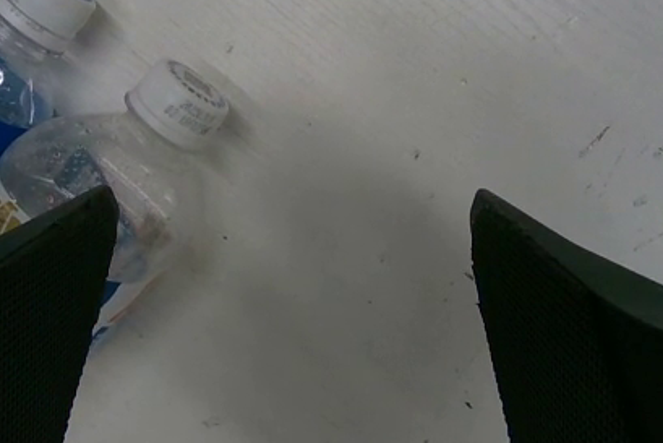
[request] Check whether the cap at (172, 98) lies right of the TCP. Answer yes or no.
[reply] No
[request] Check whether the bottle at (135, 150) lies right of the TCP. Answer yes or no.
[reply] No
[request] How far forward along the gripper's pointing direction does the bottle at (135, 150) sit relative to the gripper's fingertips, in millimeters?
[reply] 48 mm
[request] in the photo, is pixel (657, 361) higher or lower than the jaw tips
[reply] Lower
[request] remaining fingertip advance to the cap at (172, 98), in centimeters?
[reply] 5.3 cm
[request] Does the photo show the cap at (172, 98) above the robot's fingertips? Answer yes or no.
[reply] Yes
